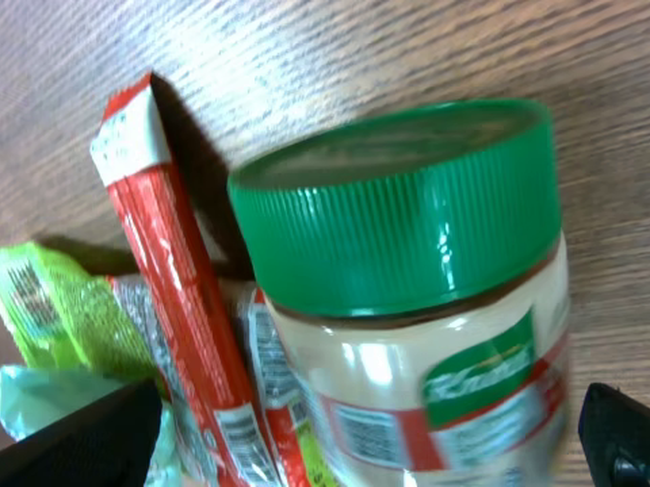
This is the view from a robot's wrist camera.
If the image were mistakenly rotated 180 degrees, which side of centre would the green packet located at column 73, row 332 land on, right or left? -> Right.
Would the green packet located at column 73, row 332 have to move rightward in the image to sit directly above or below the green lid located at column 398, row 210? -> Yes.
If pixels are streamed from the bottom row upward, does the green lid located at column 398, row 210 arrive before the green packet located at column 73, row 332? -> No.
